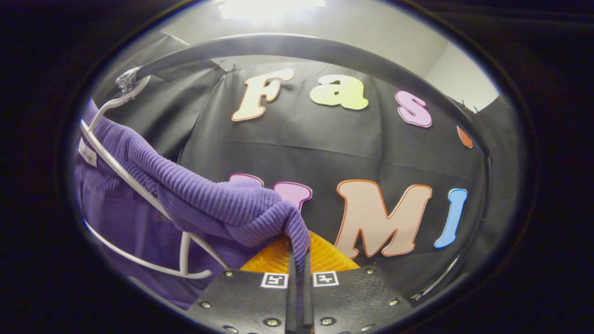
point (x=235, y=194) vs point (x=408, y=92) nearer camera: Point (x=235, y=194)
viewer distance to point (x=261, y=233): 4.0in
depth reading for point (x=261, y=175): 19.0in
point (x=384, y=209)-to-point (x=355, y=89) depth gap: 5.8in
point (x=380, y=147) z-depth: 17.0in
